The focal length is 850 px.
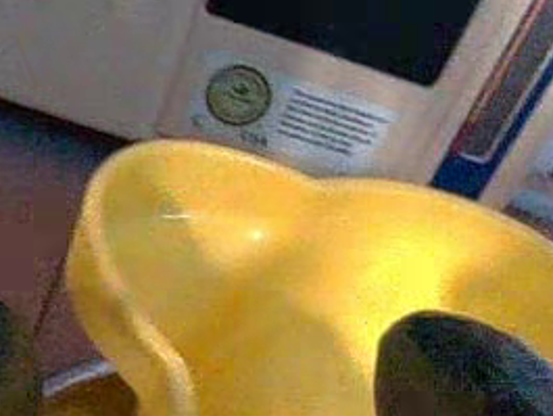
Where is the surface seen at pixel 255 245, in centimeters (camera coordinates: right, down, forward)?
(-0.5, 0.8, 17.0)

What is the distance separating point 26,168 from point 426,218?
0.13 meters

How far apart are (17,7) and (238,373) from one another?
127 millimetres

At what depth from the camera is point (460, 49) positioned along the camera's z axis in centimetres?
25.0

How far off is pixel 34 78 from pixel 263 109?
0.07m

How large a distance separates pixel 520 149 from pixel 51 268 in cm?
14.7

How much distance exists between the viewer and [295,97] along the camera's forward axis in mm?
252

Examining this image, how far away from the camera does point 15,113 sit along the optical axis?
0.27 meters

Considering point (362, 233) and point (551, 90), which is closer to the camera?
point (362, 233)

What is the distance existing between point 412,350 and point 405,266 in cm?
7.9

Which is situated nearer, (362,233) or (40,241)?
(362,233)

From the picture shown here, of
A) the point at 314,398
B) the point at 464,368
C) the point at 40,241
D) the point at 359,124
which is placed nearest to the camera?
the point at 464,368

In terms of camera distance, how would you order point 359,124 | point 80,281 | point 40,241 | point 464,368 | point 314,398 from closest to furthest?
1. point 464,368
2. point 80,281
3. point 314,398
4. point 40,241
5. point 359,124

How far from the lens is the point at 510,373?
0.09 m

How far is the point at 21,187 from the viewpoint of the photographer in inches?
9.57

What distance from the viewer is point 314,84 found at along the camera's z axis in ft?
0.82

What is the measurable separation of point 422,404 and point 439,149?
0.573 feet

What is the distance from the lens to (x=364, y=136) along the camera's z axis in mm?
260

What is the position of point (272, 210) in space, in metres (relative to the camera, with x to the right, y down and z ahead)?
(-0.001, 0.001, 0.168)

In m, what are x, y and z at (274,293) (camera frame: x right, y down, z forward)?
(-0.001, 0.018, 0.173)

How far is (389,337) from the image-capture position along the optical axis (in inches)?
4.26

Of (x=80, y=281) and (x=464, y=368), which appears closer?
(x=464, y=368)

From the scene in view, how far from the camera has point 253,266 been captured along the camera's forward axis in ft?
0.56
